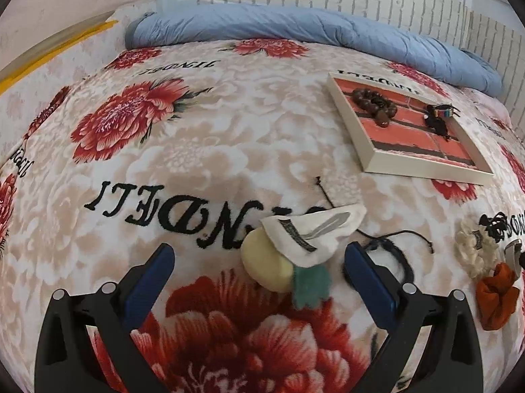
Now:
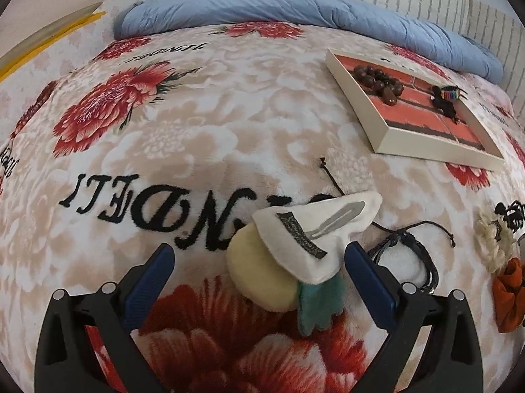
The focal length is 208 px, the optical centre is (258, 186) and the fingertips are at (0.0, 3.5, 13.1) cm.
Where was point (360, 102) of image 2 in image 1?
[353, 126]
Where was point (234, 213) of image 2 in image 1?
[245, 220]
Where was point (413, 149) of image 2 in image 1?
[399, 169]
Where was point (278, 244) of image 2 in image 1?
[281, 243]
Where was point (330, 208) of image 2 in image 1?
[322, 217]
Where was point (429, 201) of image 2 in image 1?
[411, 214]
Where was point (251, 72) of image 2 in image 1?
[259, 95]
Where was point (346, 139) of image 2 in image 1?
[340, 160]
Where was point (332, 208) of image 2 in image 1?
[323, 217]
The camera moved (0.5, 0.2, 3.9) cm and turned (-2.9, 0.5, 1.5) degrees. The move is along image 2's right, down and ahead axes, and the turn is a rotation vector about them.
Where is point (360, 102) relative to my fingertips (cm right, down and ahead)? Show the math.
Match in image 1: (353, 126)
Lens distortion: too large to triangulate
Depth by eye ≈ 20.8 cm
Right of the camera ≈ 11.9 cm
Down from the camera ≈ -9.9 cm
Offset = (right, down, depth) − fingertips = (11.9, -9.9, 20.8) − (0.0, 3.5, 13.1) = (11.9, -13.4, 7.7) cm
Would closing now pinch that exact spot? no
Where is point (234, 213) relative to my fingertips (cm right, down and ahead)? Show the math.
Match in image 1: (245, 220)
Lens distortion: small
Corrected for the turn = (245, 220) rotated by (2.9, -0.5, -1.5) degrees = (244, 210)
Shift in x = 244 − 234 = 10 px
Pixels from centre = 244 − 258 = -14 px
Depth = (focal length × move right − pixels from centre × move ahead) / shift = (208 × 0.5 − (-14) × 3.9) / 10 = (104 − (-54.6)) / 10 = 158.6 / 10 = 15.9 cm
Right of the camera = (x − centre x) × depth / focal length = (234 − 258) × 15.9 / 208 = -1.8 cm
Down from the camera = (y − centre y) × depth / focal length = (213 − 186) × 15.9 / 208 = 2.1 cm
Offset = (right, down, depth) − fingertips = (-1.8, 2.1, 15.9) − (0.0, 3.5, 13.1) = (-1.8, -1.4, 2.8) cm
Would closing now pinch that exact spot? no
